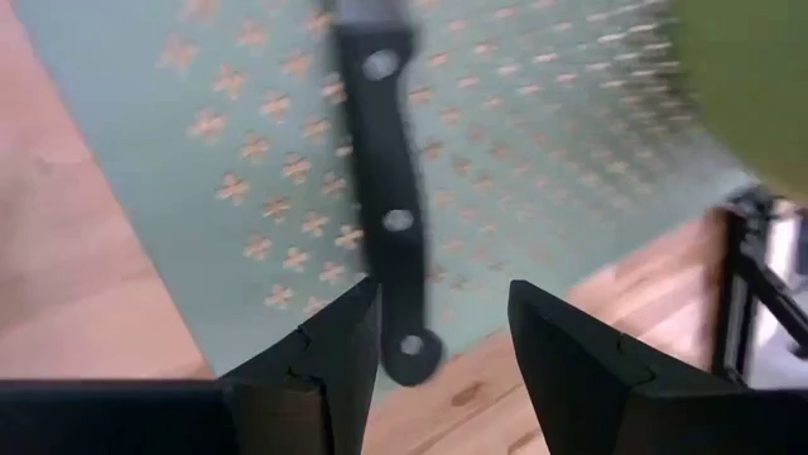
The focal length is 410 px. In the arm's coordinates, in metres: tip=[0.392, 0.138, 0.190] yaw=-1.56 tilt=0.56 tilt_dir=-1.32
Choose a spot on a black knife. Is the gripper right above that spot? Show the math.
Black knife: pixel (384, 216)
Spot straight below the gripper: (413, 284)
Gap right in the image ≈ -0.008 m
Gap up in the image ≈ 0.021 m
Image right, in the arm's axes = (cos(yaw), sin(yaw)) = (cos(-1.56), sin(-1.56)) = (0.011, -1.000)
Image up, in the arm's axes = (-sin(yaw), cos(yaw)) = (1.000, 0.011)
Move = gap right × image right + gap up × image up = -0.008 × (0.011, -1.000) + 0.021 × (1.000, 0.011) = (0.021, 0.008) m
Target = tip + move = (0.392, 0.138) + (0.021, 0.008) = (0.413, 0.146) m
Length of the move = √(0.021² + 0.008²) = 0.022 m
Lined up (within 0.02 m)? 0.022 ≥ 0.02, so no
